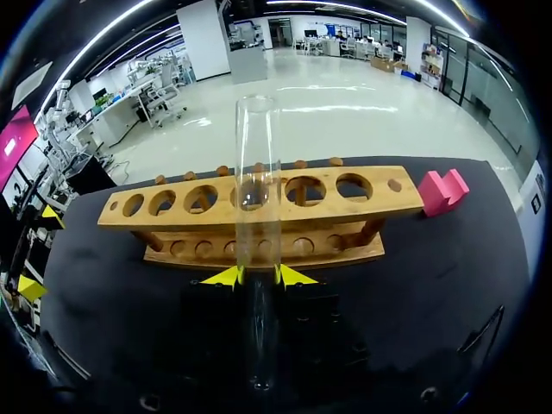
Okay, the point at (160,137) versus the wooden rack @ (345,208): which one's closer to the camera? It's the wooden rack @ (345,208).
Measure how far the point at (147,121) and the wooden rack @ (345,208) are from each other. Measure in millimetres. My estimate is 3846 mm.
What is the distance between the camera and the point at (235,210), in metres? 0.090 m.
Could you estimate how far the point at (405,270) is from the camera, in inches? The point at (405,270) sits about 5.0 in away.
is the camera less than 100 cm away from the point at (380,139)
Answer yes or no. No
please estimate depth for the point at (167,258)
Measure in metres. Depth: 0.158 m.
